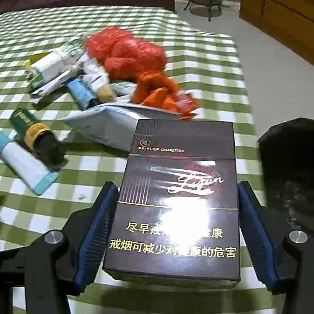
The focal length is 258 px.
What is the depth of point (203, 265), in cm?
8.5
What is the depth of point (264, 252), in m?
0.073
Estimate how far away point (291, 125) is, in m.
0.388
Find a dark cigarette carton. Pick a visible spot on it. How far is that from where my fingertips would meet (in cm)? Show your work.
Where the fingertips would meet: pixel (180, 195), depth ≈ 12.9 cm
Dark cigarette carton: pixel (177, 200), depth ≈ 10.7 cm
Forward = object depth − fingertip depth = 10.7 − 12.9 = -2.2 cm
Right of the fingertips ≈ -0.1 cm
Down from the fingertips ≈ -0.4 cm
Distance = √(forward² + right² + down²) = √((-2.2)² + (-0.1)² + (-0.4)²) = 2.2 cm
